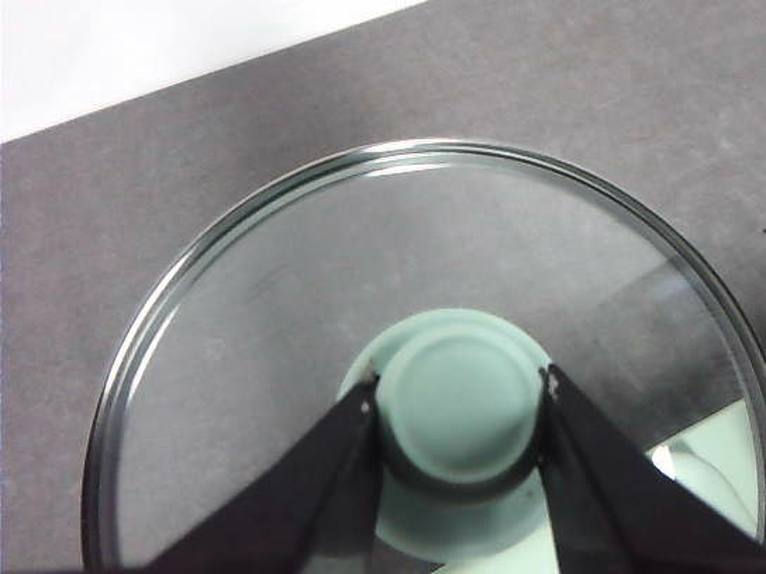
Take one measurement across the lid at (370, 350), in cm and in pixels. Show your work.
Real span ~ 14.7 cm
Endpoints: (117, 355), (756, 344)
Span in the image = sqrt((756 - 117)**2 + (355 - 344)**2) = 639 px
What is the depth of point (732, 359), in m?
0.155
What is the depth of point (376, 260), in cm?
39.8
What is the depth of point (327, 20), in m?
0.490
